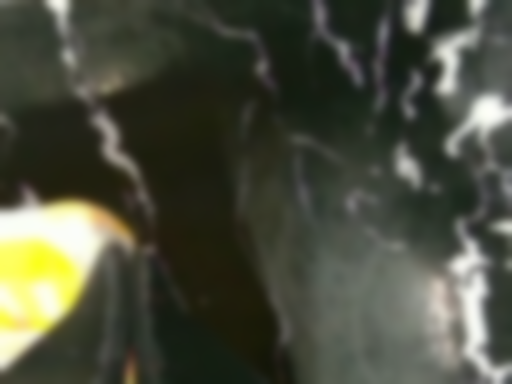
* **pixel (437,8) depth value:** 21.1 centimetres
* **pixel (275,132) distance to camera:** 23.0 centimetres
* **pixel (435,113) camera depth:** 22.0 centimetres
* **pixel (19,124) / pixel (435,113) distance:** 13.3 centimetres
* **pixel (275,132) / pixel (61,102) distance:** 7.2 centimetres
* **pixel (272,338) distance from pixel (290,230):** 3.9 centimetres
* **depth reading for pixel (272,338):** 25.2 centimetres
